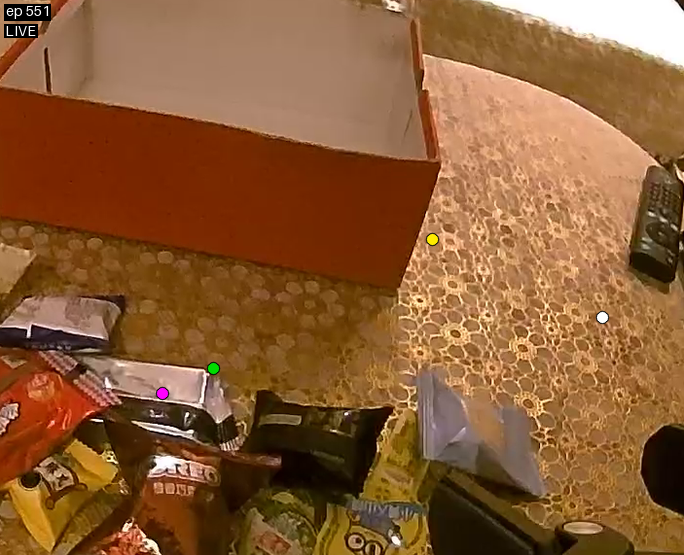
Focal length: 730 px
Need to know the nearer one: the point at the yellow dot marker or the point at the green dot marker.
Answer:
point at the green dot marker
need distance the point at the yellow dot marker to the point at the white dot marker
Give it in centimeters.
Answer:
14.2
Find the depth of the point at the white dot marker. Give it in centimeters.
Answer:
52.4
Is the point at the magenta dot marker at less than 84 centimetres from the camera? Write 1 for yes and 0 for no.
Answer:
1
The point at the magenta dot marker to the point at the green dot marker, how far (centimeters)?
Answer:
5.0
